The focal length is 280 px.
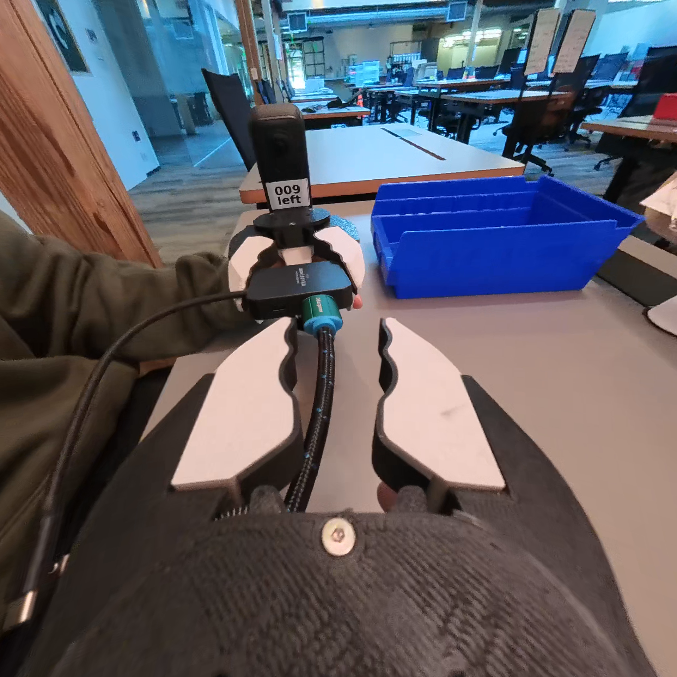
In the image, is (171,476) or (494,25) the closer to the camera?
(171,476)

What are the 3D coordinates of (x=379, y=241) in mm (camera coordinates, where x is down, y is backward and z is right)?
(-153, -450, 65)

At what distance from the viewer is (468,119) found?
3.309m

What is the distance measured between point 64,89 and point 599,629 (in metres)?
1.023

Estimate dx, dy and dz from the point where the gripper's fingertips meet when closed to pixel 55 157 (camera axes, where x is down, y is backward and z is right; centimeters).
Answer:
(-36.8, -44.7, -58.9)

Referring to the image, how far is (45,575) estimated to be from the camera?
0.379 feet

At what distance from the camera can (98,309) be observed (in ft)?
1.048

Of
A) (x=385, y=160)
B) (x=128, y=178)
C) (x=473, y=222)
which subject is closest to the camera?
(x=473, y=222)

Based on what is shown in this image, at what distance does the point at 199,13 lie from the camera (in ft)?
15.037

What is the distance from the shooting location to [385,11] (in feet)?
16.039

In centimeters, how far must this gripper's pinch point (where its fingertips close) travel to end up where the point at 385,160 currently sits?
94.9

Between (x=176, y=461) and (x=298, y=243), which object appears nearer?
(x=176, y=461)

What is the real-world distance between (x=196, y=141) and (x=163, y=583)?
6483 millimetres

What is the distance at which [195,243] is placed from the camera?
7.975 ft

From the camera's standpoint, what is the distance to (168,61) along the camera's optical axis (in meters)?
4.240

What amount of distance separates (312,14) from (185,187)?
4108mm

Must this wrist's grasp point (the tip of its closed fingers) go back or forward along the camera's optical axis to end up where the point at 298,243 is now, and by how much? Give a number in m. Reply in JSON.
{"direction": "forward", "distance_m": 0.116}

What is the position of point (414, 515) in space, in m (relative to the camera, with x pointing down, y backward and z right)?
(0.033, -0.053, 0.014)

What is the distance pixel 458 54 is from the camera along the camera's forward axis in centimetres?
499.3

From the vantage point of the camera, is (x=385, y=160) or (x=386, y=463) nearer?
(x=386, y=463)

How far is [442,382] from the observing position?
0.294ft

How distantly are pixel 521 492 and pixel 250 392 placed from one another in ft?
0.236

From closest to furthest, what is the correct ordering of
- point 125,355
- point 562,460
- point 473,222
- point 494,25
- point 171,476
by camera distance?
point 171,476 → point 562,460 → point 125,355 → point 473,222 → point 494,25

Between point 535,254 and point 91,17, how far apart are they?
587.2 cm

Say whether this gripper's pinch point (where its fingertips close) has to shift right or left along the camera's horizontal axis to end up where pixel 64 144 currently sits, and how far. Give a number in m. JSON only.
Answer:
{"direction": "left", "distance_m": 0.576}

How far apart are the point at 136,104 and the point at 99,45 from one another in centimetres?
71.1

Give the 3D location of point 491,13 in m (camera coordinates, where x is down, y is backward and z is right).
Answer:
(-5.447, -4.762, 2.563)
